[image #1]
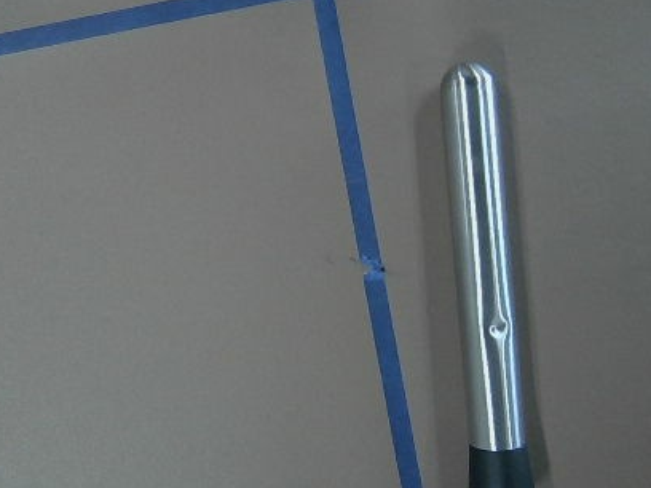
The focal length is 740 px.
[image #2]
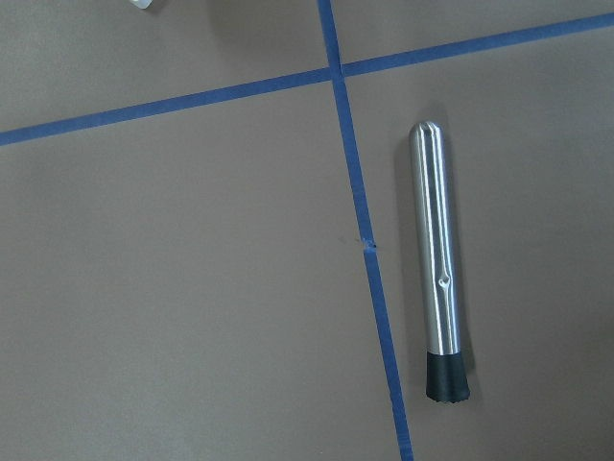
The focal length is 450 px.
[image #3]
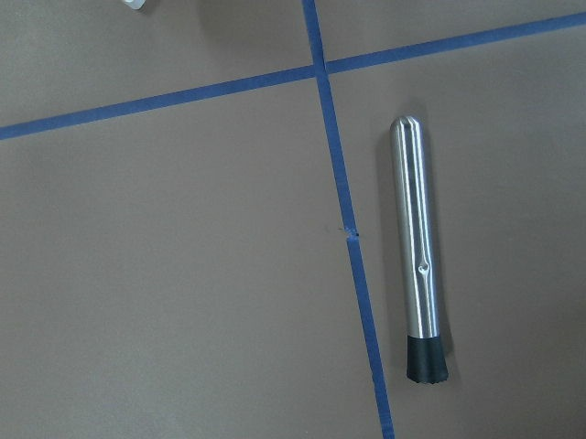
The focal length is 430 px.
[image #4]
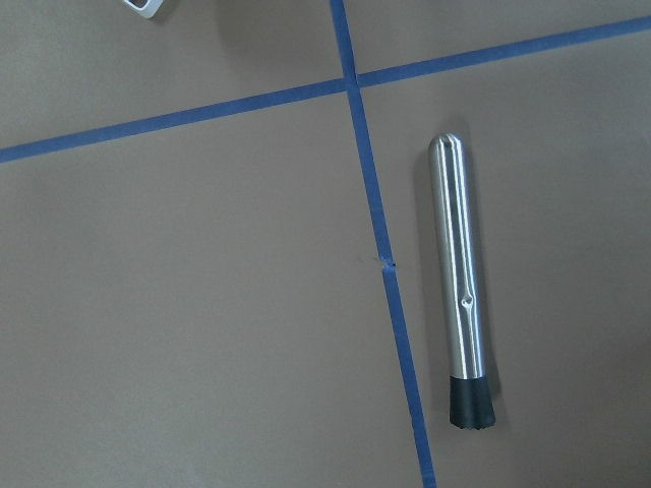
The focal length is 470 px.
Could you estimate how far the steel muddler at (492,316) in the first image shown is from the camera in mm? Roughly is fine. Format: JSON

{"estimate_mm": 342}

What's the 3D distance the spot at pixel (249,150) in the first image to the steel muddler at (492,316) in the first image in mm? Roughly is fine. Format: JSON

{"estimate_mm": 134}

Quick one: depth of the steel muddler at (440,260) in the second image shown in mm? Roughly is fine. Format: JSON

{"estimate_mm": 334}

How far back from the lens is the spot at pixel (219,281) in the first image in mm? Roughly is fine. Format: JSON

{"estimate_mm": 350}

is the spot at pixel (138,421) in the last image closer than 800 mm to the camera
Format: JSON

{"estimate": true}

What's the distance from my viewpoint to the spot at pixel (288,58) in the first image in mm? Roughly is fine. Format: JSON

{"estimate_mm": 345}

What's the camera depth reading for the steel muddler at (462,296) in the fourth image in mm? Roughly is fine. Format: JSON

{"estimate_mm": 336}

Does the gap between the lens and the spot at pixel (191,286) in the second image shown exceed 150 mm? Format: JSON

{"estimate": true}

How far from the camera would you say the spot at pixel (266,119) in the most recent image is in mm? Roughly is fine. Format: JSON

{"estimate_mm": 347}

